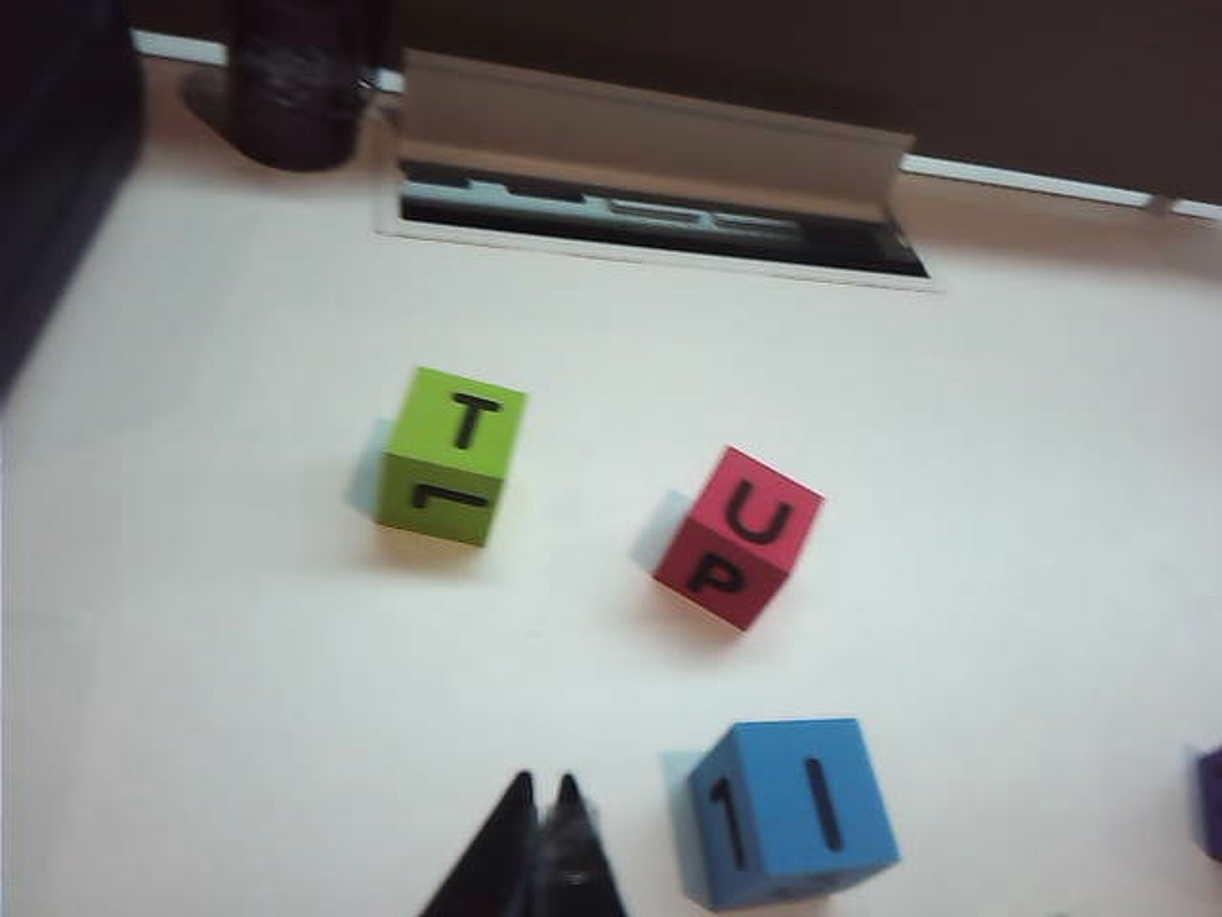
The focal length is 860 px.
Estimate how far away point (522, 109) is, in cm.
56.9
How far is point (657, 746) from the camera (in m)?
0.35
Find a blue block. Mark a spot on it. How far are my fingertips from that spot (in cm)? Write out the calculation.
Where the fingertips would meet: pixel (542, 808), depth ≈ 9.5 cm
Blue block: pixel (787, 812), depth ≈ 29.2 cm
Ahead = object depth − fingertip depth = 29.2 − 9.5 = 19.7 cm
Right of the fingertips ≈ 6.3 cm
Down from the fingertips ≈ 8.0 cm
Total distance = √(ahead² + right² + down²) = √(19.7² + 6.3² + 8.0²) = 22.2 cm
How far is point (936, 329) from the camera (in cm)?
59.2
